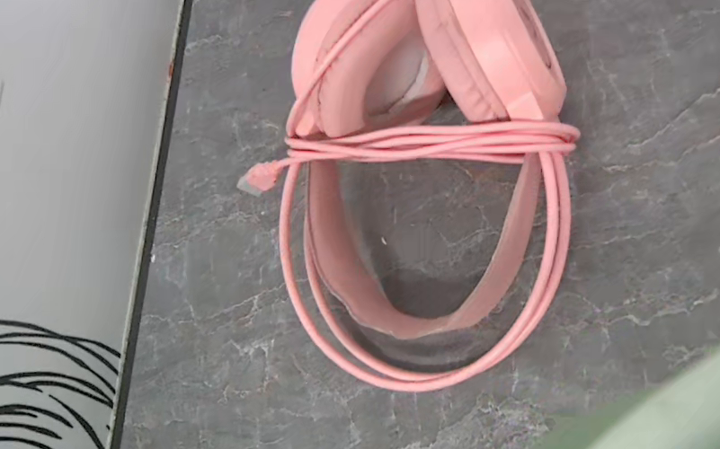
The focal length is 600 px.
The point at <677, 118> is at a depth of thirty-one centimetres.
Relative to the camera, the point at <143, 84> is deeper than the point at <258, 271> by fifteen centimetres.
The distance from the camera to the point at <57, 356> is fifty-one centimetres.
